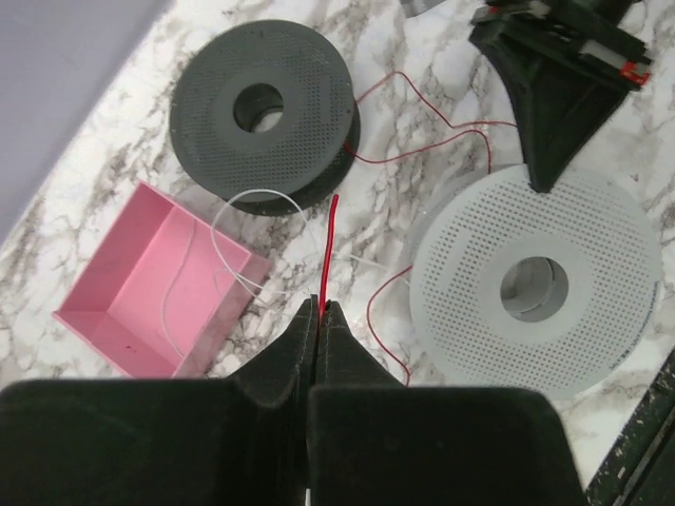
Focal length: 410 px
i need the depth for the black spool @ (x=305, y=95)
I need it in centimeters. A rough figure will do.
Roughly 42 centimeters.
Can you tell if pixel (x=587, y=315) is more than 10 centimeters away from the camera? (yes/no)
Yes.
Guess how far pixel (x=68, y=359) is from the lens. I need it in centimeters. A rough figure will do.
Roughly 49 centimeters.
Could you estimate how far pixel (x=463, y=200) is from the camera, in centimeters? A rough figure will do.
Roughly 31 centimeters.
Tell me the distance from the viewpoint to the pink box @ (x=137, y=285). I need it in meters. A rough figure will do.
Roughly 0.49 meters.
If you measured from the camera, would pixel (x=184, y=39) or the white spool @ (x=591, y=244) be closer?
The white spool @ (x=591, y=244).
